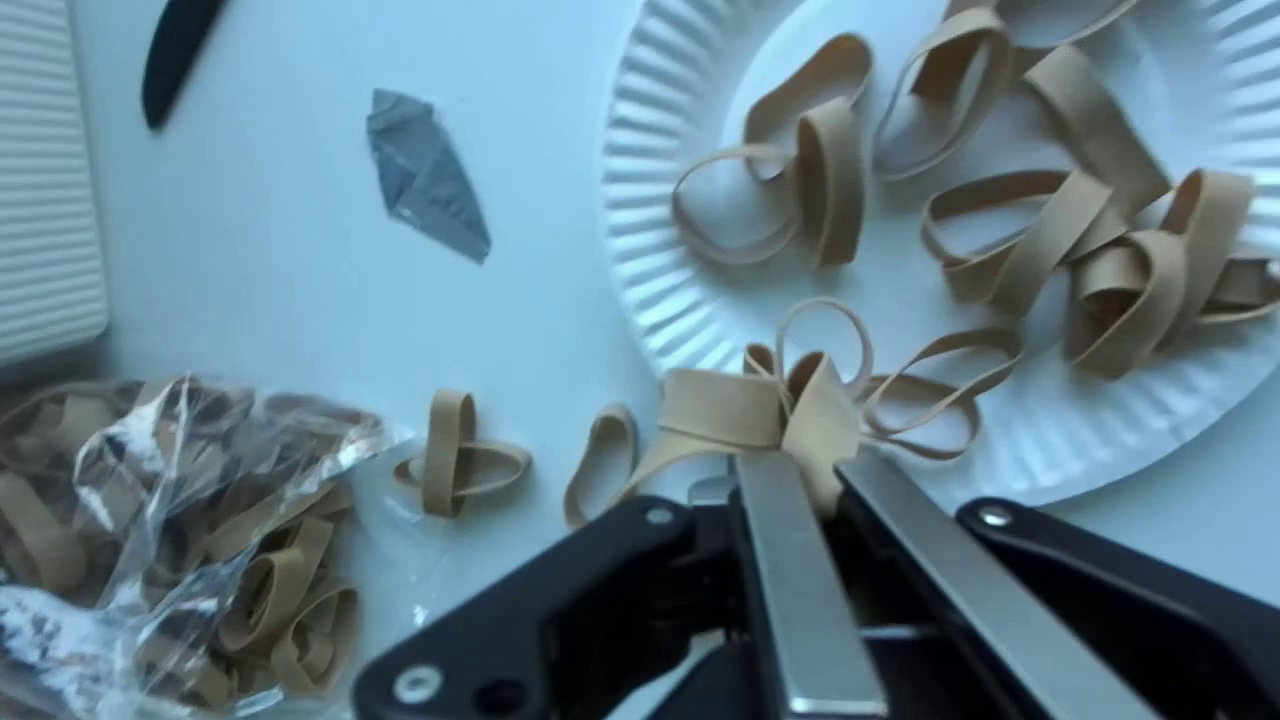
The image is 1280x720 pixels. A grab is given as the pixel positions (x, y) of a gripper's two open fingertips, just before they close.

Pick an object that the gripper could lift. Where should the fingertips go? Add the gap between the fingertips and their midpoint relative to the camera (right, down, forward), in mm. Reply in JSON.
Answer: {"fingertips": [[461, 360], [493, 516]], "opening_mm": 68, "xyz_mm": [-69, 32, 304]}

